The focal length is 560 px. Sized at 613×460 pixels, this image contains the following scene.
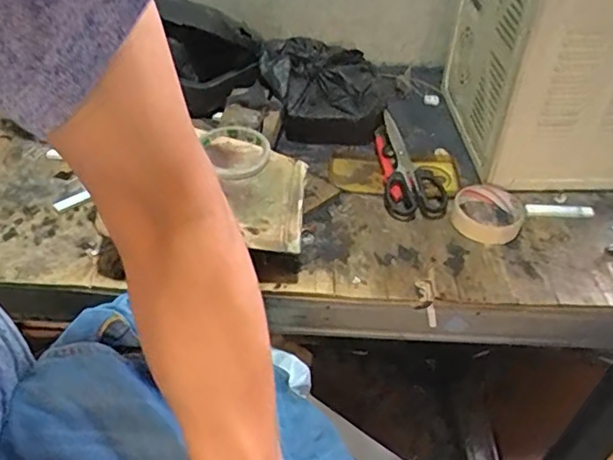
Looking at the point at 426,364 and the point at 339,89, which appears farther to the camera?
the point at 426,364

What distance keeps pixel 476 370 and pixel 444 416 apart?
13.7 cm

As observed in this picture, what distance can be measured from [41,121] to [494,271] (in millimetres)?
491

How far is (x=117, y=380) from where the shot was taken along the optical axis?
0.42m

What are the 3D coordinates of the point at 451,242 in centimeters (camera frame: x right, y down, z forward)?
(16.5, 1.4, 64.2)

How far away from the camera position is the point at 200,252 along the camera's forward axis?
0.32 m

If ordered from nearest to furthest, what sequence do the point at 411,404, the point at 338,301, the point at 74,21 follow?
the point at 74,21 < the point at 338,301 < the point at 411,404

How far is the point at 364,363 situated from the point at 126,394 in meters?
1.12

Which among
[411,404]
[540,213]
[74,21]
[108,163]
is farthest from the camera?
[411,404]

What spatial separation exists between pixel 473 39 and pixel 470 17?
3.5 centimetres

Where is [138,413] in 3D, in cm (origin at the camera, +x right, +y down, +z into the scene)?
(-12.3, 13.5, 41.4)

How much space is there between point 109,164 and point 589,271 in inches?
21.13

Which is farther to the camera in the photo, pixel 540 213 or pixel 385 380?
pixel 385 380

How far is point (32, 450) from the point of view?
38.9cm

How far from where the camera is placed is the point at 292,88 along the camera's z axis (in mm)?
760

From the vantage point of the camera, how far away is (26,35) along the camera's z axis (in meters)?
0.23

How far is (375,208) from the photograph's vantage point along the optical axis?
0.68 metres

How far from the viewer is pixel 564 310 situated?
59.9cm

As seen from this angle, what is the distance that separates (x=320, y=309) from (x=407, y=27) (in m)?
0.51

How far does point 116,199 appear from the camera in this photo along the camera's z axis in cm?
30.3

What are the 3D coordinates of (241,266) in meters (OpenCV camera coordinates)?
(-0.039, 0.022, 0.339)

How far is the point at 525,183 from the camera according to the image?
2.329 ft

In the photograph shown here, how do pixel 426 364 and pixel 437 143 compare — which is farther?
pixel 426 364
